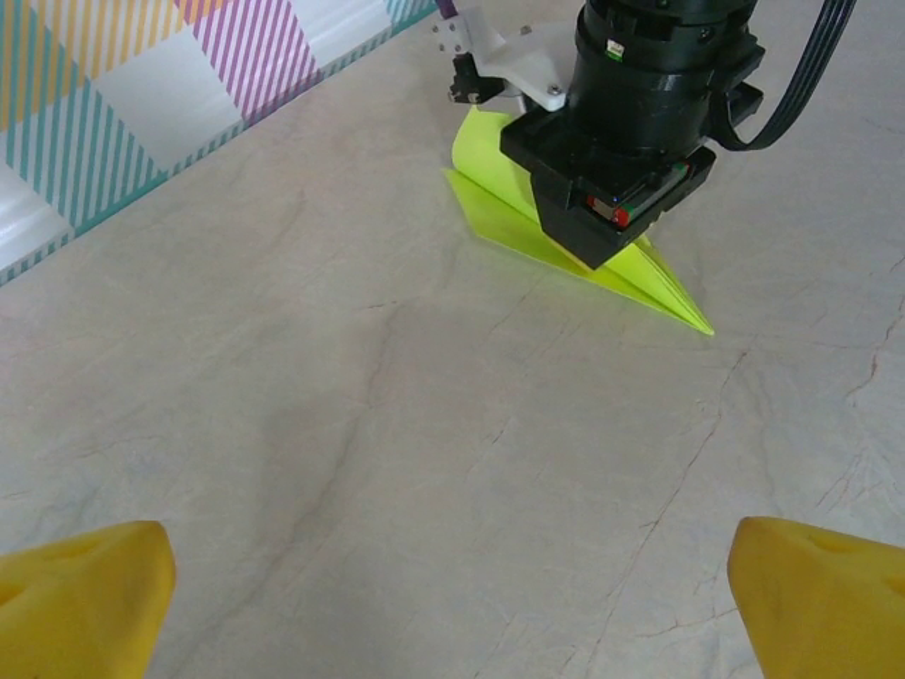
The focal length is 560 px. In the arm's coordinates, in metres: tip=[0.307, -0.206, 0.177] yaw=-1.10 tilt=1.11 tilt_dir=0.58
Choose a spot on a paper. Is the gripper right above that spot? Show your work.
Paper: pixel (491, 187)
Going straight down, the gripper lands at: (531, 668)
Error right in the image ≈ 0.002 m
Error up in the image ≈ 0.267 m
Image right, in the arm's axes = (cos(yaw), sin(yaw)) = (cos(-1.10), sin(-1.10)) = (0.454, -0.891)
Image up, in the arm's axes = (-sin(yaw), cos(yaw)) = (0.891, 0.454)
Move = error right × image right + error up × image up = 0.002 × (0.454, -0.891) + 0.267 × (0.891, 0.454) = (0.239, 0.119) m
Target = tip + move = (0.307, -0.206) + (0.239, 0.119) = (0.546, -0.087) m
Length of the move = √(0.239² + 0.119²) = 0.267 m
Lined up (within 0.02 m)? 0.267 ≥ 0.02, so no
